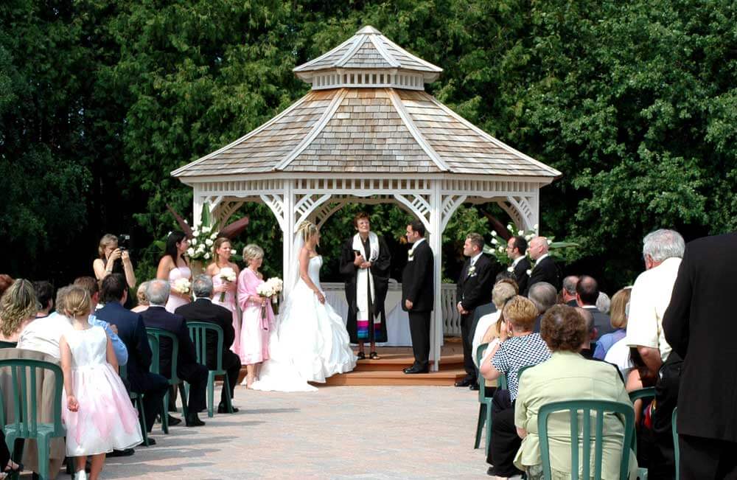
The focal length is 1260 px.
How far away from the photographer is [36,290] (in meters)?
9.58

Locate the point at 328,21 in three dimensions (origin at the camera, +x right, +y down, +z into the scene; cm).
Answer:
(-83, -451, 2600)

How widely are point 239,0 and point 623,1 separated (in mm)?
7762

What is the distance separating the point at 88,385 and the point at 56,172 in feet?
55.2

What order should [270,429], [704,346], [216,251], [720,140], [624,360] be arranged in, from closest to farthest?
[704,346] → [624,360] → [270,429] → [216,251] → [720,140]

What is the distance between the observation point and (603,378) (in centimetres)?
629

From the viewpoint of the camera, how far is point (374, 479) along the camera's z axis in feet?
28.3

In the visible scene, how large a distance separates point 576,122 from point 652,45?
2.07 meters

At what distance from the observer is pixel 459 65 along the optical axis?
25.2 meters

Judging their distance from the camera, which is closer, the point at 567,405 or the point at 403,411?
the point at 567,405

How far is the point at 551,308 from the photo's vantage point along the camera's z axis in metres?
6.44

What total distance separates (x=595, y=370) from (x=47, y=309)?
4884 millimetres

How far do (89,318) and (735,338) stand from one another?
483 centimetres

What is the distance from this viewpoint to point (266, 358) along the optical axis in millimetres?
15156

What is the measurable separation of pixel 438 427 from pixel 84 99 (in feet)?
56.3

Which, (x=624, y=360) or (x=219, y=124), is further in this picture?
(x=219, y=124)

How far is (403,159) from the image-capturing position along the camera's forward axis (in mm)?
16359

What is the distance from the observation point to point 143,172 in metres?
25.6

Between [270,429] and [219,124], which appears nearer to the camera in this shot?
[270,429]

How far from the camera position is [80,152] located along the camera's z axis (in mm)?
26328

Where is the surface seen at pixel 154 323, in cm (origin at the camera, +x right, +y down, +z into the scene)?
(-187, 73, 1100)

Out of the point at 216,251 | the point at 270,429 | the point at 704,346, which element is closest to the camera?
the point at 704,346

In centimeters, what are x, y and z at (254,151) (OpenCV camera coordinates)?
(-156, -121, 1727)
